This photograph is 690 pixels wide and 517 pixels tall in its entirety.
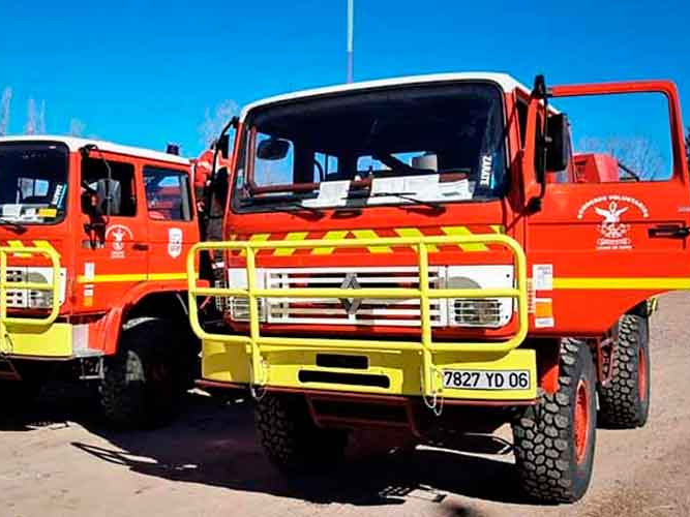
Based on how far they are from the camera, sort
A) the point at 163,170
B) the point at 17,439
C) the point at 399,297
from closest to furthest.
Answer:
the point at 399,297 → the point at 17,439 → the point at 163,170

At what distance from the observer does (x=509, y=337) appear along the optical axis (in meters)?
4.39

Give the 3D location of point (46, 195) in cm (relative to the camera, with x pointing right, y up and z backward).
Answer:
(-261, 55, -687)

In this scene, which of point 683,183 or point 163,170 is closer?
point 683,183

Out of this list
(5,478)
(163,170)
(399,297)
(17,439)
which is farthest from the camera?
(163,170)

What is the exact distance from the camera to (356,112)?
517 cm

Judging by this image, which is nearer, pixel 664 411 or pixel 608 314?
pixel 608 314

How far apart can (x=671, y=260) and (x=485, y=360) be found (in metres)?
1.26

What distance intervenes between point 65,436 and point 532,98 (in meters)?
4.88

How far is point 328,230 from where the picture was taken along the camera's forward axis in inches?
193

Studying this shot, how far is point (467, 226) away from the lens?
4578 mm

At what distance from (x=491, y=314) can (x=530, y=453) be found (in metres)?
0.98

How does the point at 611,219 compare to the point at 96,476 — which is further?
the point at 96,476

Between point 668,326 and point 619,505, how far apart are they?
12928 mm

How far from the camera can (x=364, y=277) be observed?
15.5ft

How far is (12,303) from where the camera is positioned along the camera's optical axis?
22.0 feet

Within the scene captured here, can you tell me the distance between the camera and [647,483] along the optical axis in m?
5.51

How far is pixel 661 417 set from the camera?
7913 mm

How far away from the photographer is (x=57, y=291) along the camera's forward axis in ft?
20.4

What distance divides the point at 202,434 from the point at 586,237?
3.99 metres

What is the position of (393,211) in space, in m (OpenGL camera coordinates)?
(0.29, 0.28, -4.76)

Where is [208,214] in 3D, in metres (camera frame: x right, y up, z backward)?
(-1.12, 0.36, -6.52)

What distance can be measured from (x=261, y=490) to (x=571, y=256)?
2.54 m
